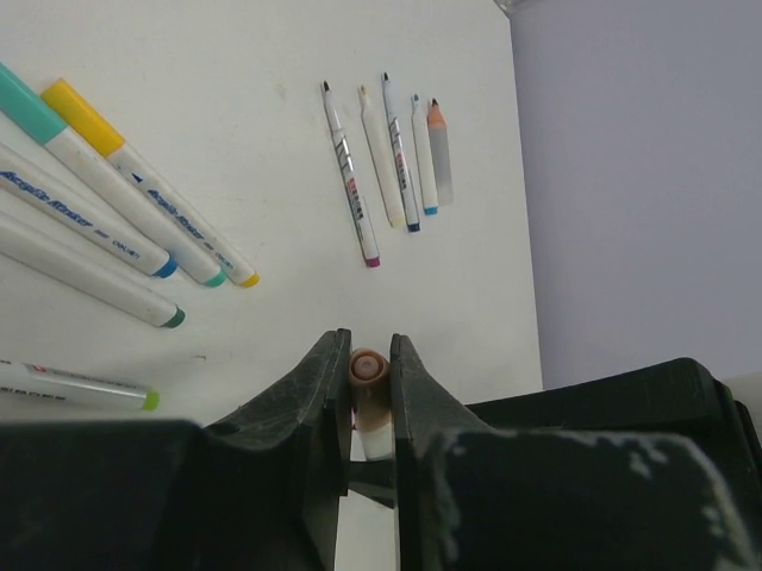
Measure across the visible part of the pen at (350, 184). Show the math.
True size ≈ 13.3 cm
Opposite edges: (322, 84), (374, 266)
Size in pixels = √((374 − 322)² + (266 − 84)²) = 189 px
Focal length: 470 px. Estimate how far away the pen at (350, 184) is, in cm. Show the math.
Depth = focal length × true size ÷ size in pixels = 470 × 13.3 ÷ 189 = 33.1 cm
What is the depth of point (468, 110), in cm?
54.4
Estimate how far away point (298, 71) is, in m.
0.30
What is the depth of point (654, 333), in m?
0.68
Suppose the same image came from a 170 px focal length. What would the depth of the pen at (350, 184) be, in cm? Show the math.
Depth = focal length × true size ÷ size in pixels = 170 × 13.3 ÷ 189 = 12.0 cm
